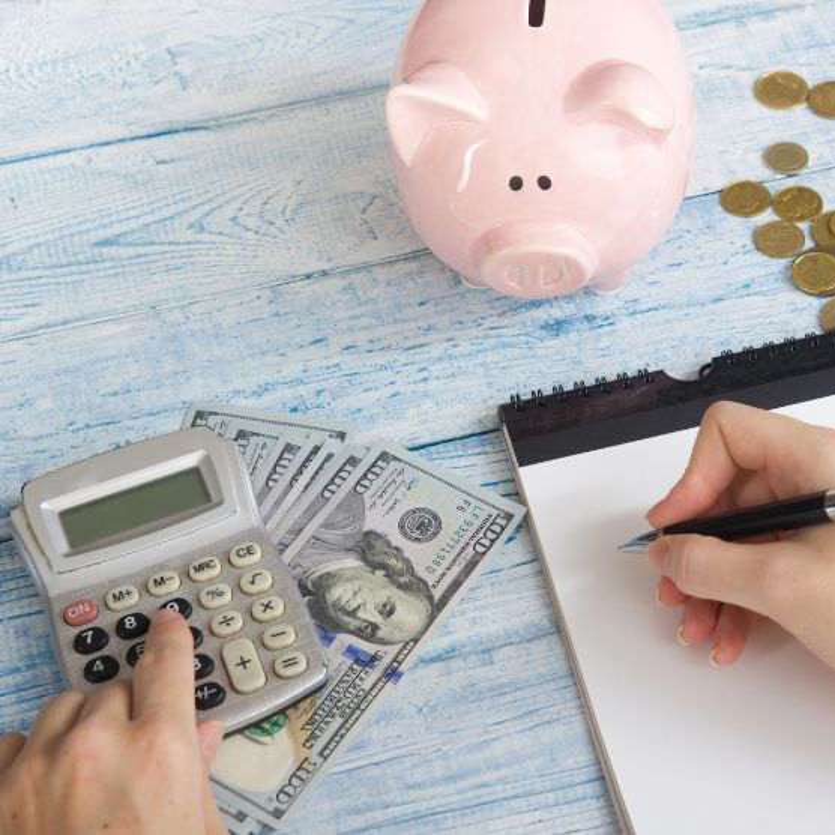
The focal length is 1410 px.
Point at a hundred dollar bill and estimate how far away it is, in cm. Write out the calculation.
Location: (364, 611)
Endpoints: (250, 816), (442, 470)
Size in pixels = √((442 − 250)² + (816 − 470)²) = 396 px
Real size ≈ 14.5 cm
Distance from the camera = focal length × real size / size in pixels = 1410 × 14.5 / 396 = 51.6 cm
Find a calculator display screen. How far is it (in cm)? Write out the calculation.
Location: (134, 508)
Endpoints: (63, 530), (204, 484)
Size in pixels = √((204 − 63)² + (530 − 484)²) = 148 px
Real size ≈ 5.3 cm
Distance from the camera = focal length × real size / size in pixels = 1410 × 5.3 / 148 = 50.5 cm
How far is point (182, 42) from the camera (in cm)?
65.4
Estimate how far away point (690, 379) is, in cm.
56.6
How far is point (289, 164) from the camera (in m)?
0.620
